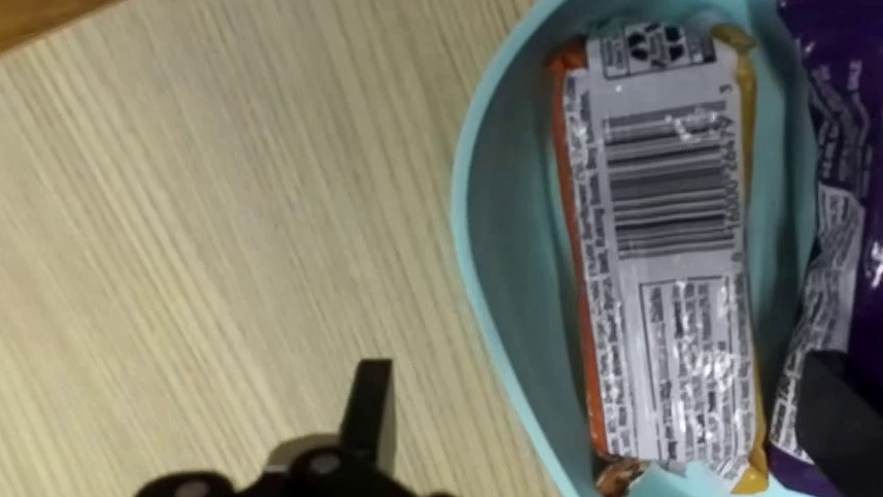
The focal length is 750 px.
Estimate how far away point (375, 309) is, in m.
0.22
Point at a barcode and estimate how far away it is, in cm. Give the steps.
Location: (661, 144)
Edge pixels: (662, 110), (677, 254)
Size in the image = sqrt((677 - 662)**2 + (254 - 110)**2) = 145 px
Actual size ~ 3.1 cm
Depth = focal length * actual size / size in the image = 750 * 3.1 / 145 = 16.0 cm
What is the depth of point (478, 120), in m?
0.16
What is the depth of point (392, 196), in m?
0.21
